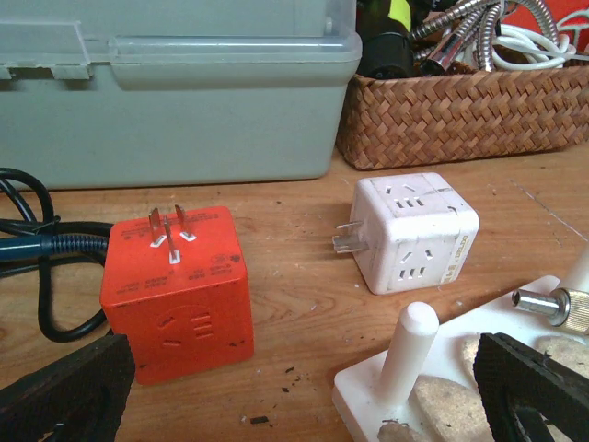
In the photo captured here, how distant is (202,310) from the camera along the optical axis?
0.507 feet

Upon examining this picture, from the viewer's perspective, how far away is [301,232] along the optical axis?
271 mm

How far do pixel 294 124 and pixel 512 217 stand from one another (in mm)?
194

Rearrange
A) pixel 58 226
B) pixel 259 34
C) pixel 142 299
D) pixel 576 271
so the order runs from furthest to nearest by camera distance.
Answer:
pixel 259 34, pixel 58 226, pixel 576 271, pixel 142 299

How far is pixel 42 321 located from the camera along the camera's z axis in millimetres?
196

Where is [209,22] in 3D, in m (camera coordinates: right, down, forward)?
(-0.061, -0.134, 0.236)

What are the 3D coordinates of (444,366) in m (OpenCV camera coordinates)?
(0.070, 0.069, 0.173)

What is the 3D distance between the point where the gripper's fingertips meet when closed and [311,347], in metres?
0.10

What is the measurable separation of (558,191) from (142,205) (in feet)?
1.21

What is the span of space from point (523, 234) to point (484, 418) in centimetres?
17.9

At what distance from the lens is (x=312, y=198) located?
1.001 ft

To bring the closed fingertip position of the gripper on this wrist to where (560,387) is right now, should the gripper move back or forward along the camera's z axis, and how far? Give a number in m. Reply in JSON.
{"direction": "back", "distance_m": 0.032}

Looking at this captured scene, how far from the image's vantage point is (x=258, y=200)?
30.1 centimetres

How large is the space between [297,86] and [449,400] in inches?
8.34

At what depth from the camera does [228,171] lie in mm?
302

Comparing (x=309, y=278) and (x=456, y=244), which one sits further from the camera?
(x=309, y=278)

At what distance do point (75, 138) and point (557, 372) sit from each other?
304 millimetres

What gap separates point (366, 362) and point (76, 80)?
0.25 meters

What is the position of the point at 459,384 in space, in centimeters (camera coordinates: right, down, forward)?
(7.2, 7.2, 16.1)

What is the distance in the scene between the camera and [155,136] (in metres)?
0.27

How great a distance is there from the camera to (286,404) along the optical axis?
171mm

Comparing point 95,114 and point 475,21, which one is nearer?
point 95,114

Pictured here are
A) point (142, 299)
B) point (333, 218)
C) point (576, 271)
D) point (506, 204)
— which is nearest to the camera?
point (142, 299)

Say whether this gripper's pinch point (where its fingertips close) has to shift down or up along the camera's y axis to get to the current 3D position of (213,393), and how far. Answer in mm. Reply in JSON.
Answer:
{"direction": "down", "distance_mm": 48}

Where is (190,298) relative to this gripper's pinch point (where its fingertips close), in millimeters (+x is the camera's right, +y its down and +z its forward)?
(-47, -3, 53)

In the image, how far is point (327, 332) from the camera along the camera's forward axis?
0.665 feet

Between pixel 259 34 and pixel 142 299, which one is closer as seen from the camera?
pixel 142 299
